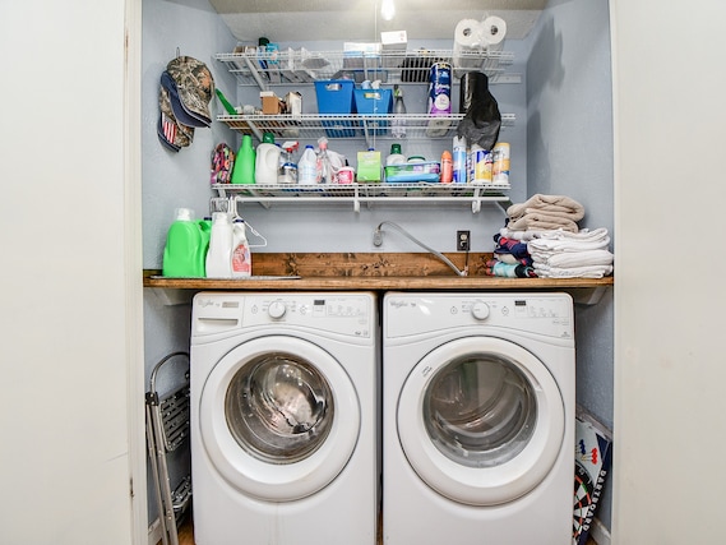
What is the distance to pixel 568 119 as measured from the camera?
1.40m

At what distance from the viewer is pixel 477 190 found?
5.35 feet

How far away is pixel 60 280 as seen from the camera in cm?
90

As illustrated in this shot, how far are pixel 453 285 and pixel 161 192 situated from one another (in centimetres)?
119

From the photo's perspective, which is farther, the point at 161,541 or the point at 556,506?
the point at 161,541

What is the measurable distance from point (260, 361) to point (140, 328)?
1.28 feet

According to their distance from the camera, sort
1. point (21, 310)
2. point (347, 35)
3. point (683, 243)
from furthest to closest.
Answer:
1. point (347, 35)
2. point (21, 310)
3. point (683, 243)

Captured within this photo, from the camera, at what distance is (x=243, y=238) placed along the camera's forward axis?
1405 mm

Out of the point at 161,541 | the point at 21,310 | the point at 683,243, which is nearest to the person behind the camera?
the point at 683,243

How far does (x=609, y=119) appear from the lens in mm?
1123

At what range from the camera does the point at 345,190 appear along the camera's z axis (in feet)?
5.75

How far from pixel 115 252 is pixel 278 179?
35.3 inches

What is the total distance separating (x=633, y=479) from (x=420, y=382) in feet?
2.07

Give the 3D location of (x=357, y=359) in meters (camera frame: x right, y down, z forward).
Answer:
(-0.01, 0.30, 1.12)

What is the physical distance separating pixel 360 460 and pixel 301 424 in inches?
10.7

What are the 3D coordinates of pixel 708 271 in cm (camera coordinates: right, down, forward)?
(74, 0, 65)

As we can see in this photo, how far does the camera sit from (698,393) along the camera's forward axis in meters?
0.67

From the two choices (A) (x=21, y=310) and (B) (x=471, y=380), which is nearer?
(A) (x=21, y=310)

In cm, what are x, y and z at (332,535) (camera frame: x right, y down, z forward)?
(-10, 90, 112)

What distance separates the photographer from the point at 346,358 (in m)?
1.12

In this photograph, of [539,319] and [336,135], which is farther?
[336,135]

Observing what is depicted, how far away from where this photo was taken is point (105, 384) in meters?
0.99

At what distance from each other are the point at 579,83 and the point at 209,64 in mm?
1746
